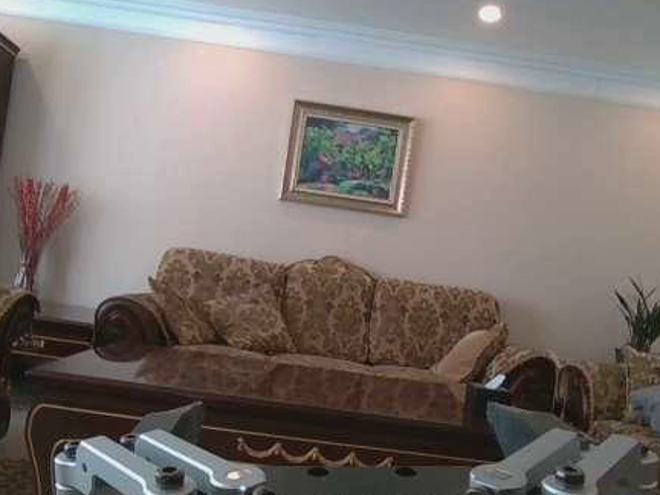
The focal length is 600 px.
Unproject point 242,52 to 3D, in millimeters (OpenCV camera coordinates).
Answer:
(-562, -1240, 3866)

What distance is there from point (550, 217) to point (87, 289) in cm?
299.4

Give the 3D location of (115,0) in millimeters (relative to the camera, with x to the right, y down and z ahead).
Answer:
(-1361, -1562, 3824)

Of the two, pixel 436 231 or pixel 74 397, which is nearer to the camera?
pixel 74 397

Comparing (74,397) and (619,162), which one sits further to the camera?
(619,162)

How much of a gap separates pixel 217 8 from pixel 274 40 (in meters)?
0.400

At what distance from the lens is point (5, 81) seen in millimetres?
3691

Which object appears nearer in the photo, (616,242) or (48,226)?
(48,226)

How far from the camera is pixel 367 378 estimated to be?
2386 millimetres

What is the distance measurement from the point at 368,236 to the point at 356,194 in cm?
27.4

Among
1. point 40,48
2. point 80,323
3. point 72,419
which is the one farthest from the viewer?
point 40,48

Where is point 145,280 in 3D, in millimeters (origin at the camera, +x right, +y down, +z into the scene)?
(-1163, 209, 3751)

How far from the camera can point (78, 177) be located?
3772mm

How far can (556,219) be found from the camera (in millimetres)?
3898

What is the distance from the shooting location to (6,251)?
146.60 inches

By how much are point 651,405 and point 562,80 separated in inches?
95.20

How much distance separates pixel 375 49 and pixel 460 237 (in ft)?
4.349

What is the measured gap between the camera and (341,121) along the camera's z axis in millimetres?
3859

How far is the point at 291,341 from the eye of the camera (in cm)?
338.8

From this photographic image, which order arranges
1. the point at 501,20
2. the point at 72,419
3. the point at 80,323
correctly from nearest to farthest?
the point at 72,419
the point at 80,323
the point at 501,20

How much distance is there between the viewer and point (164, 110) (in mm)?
3821

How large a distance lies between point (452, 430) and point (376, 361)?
173.7 centimetres

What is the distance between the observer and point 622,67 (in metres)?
3.938
